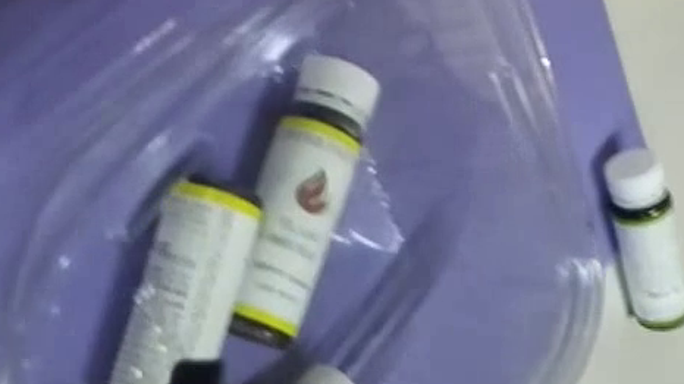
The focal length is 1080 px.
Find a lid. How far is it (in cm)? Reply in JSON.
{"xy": [335, 84], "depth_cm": 29.5}
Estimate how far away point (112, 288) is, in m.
0.279
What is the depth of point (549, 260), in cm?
41.9
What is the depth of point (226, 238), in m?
0.270
